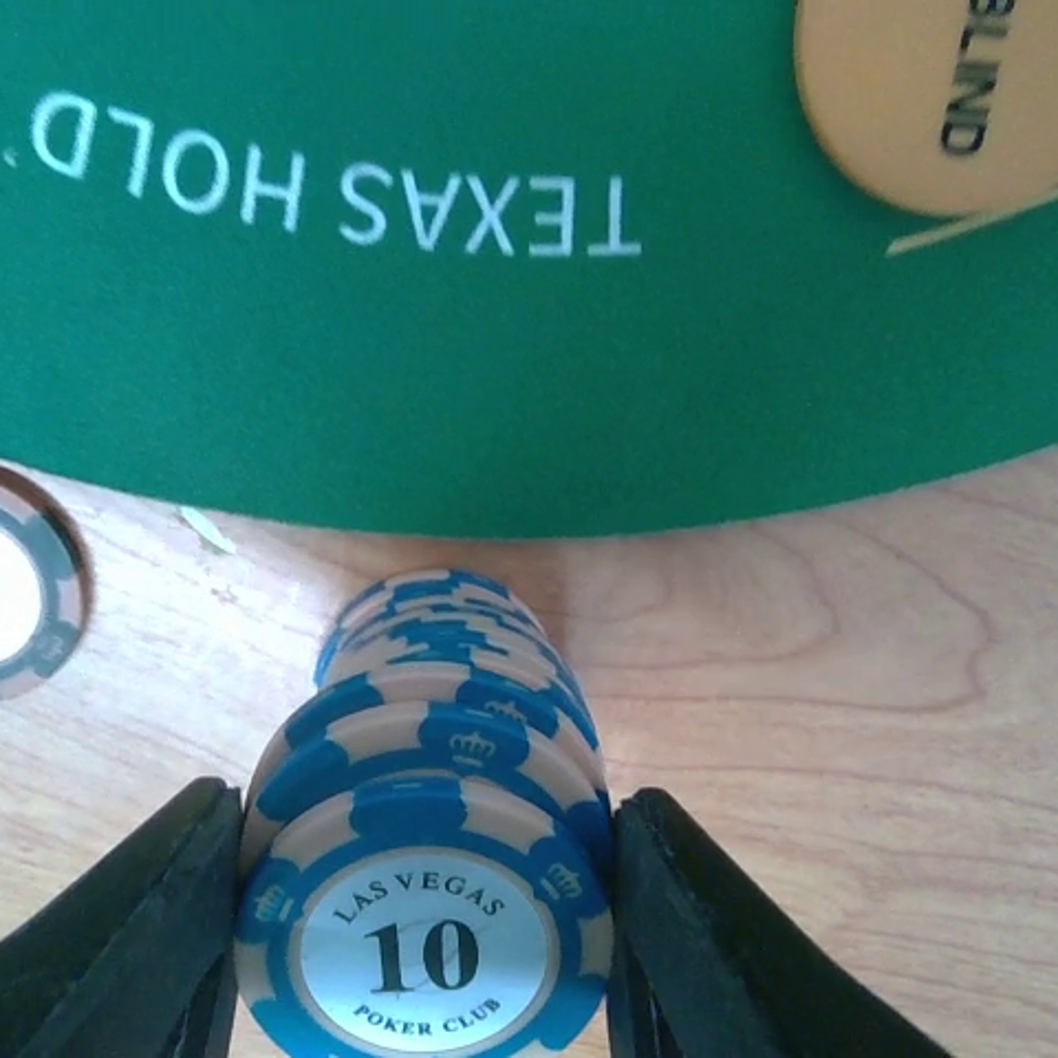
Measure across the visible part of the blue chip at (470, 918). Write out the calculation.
True span ≈ 3.6 cm
Opposite edges: (239, 918), (609, 918)
Apparent span = 609 - 239 = 370 px
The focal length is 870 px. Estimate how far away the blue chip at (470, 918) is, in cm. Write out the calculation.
Depth = focal length · true span / apparent span = 870 · 3.6 / 370 = 8.5 cm
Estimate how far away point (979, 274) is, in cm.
12.4
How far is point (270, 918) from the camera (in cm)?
8.3
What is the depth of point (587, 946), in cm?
8.6
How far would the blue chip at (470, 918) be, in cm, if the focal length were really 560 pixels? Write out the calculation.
Depth = focal length · true span / apparent span = 560 · 3.6 / 370 = 5.4 cm
